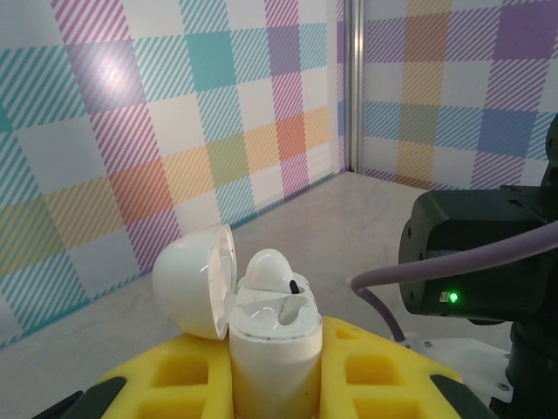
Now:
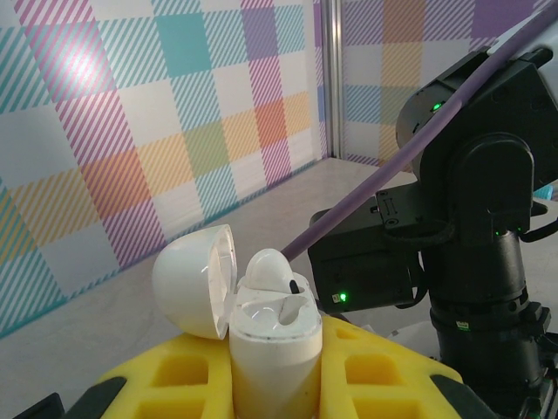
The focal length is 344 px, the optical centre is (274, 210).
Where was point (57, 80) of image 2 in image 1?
[92, 94]
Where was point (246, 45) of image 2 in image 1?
[270, 62]
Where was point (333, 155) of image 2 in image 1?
[351, 169]
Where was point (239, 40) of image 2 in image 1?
[263, 57]
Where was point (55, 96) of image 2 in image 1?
[90, 108]
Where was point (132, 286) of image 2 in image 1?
[152, 291]
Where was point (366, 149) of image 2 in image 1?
[384, 164]
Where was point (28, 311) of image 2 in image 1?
[54, 310]
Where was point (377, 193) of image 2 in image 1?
moved
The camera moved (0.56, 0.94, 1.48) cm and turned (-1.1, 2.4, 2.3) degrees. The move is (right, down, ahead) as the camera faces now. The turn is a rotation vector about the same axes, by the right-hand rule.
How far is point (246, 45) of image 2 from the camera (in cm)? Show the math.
Match in image 1: (270, 62)
Lens distortion: small
Without the rotation = (270, 62) rotated by (1.1, -2.4, -2.3) degrees = (249, 54)
Disparity in y = 54 − 45 = 9 px, too small to triangulate
Estimated depth ≈ 64.4 cm
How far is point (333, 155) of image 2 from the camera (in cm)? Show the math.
Match in image 1: (351, 169)
Lens distortion: small
Without the rotation = (351, 169) rotated by (1.1, -2.4, -2.3) degrees = (334, 160)
Disparity in y = 160 − 155 = 5 px, too small to triangulate
Estimated depth ≈ 92.2 cm
